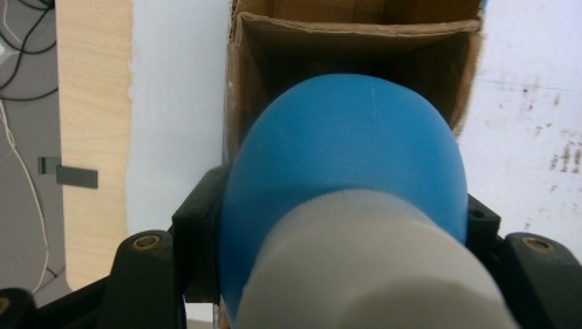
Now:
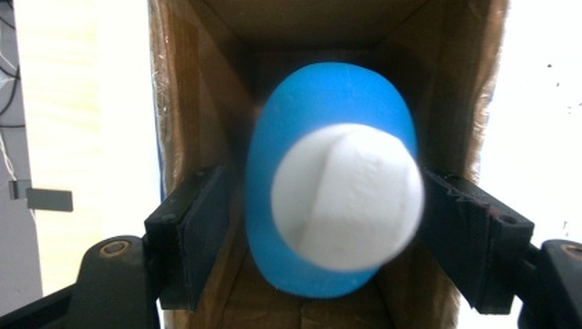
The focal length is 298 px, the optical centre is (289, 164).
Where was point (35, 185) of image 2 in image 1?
[64, 163]
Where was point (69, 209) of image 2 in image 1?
[94, 186]
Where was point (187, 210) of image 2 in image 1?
on the gripper
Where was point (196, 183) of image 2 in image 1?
on the gripper
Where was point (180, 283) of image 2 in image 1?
on the gripper
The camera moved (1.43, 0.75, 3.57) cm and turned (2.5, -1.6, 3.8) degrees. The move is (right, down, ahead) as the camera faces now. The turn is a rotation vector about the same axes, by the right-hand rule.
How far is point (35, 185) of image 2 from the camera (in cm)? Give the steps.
In image 1: (64, 163)
Lens distortion: small
With the camera's turn undone = (64, 163) rotated by (-2.5, 1.6, -3.8) degrees = (77, 190)
Disparity in x = 77 - 35 = 42 px
Pixels from centre = 77 - 289 = -212 px
Depth = (focal length * move right - pixels from centre * move ahead) / disparity = (298 * 1.43 - (-212) * 3.57) / 42 = (426.14 - (-756.84)) / 42 = 1182.98 / 42 = 28.2 cm
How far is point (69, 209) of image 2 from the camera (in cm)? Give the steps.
In image 1: (94, 186)
Lens distortion: small
With the camera's turn undone = (94, 186) rotated by (-2.5, 1.6, -3.8) degrees = (107, 211)
Disparity in x = 107 - 69 = 38 px
Pixels from centre = 107 - 289 = -182 px
Depth = (focal length * move right - pixels from centre * move ahead) / disparity = (298 * 1.43 - (-182) * 3.57) / 38 = (426.14 - (-649.74)) / 38 = 1075.88 / 38 = 28.3 cm
